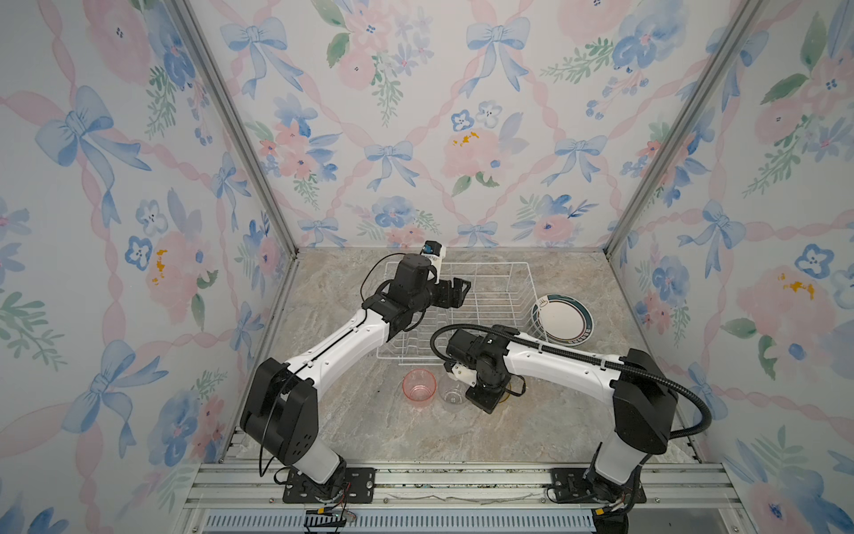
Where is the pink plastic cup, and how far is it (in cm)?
(419, 384), 90.1 cm
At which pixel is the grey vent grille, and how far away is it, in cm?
(215, 521), 71.7 cm
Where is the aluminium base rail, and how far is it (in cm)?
(401, 486), 76.6 cm
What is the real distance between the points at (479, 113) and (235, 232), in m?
0.747
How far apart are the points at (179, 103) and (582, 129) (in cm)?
98.8
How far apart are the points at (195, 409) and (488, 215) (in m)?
0.988
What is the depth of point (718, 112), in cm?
80.1
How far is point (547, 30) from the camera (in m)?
0.760
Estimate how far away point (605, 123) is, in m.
0.909
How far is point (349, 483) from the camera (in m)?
0.756
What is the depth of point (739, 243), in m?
0.745
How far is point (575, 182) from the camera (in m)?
1.052
